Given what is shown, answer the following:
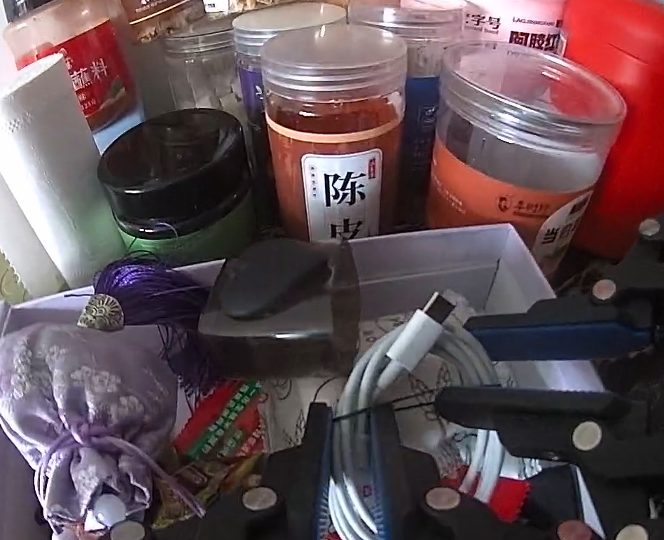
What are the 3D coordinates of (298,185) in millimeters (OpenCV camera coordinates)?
(-14, -36, 182)

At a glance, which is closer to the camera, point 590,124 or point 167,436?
point 167,436

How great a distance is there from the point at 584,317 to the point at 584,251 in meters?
0.166

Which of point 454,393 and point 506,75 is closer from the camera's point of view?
point 454,393

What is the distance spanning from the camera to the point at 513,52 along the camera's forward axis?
0.182 m

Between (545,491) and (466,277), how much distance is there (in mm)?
98

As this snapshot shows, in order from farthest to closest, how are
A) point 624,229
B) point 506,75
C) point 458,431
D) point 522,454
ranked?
point 624,229, point 506,75, point 458,431, point 522,454

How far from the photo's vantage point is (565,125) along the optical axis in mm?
143

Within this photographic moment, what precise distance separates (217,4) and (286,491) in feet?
0.778

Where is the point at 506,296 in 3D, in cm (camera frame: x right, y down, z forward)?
(7.7, 1.1, 17.9)

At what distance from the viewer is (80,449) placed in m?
0.084

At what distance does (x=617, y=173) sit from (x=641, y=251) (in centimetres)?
11.6

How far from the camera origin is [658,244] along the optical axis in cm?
10.0

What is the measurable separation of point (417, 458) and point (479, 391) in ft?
0.095

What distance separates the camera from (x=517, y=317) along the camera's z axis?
0.118m

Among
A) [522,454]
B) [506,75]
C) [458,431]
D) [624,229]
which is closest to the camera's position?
[522,454]

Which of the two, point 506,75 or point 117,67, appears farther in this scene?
point 117,67

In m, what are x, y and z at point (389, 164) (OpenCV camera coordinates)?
(0.024, -0.046, 0.181)

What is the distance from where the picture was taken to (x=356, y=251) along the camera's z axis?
168 mm

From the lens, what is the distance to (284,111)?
0.527 feet

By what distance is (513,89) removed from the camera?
15.7cm

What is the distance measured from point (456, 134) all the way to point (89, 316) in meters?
0.164

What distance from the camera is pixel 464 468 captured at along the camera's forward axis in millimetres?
126
